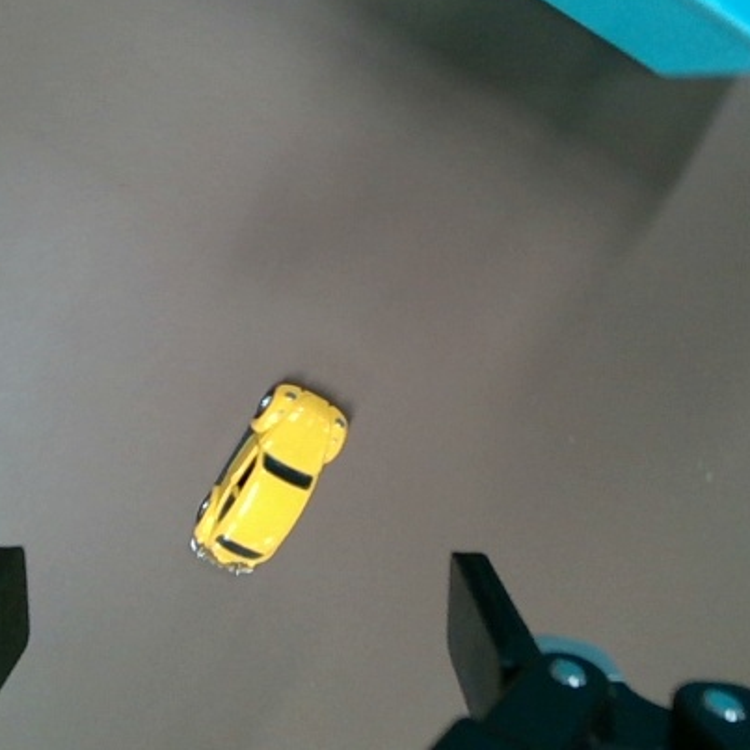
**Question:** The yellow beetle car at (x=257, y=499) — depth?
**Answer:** 37.4 cm

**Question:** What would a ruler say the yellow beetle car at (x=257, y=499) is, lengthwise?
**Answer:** 11.1 cm

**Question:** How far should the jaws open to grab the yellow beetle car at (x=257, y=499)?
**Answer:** 4.8 cm

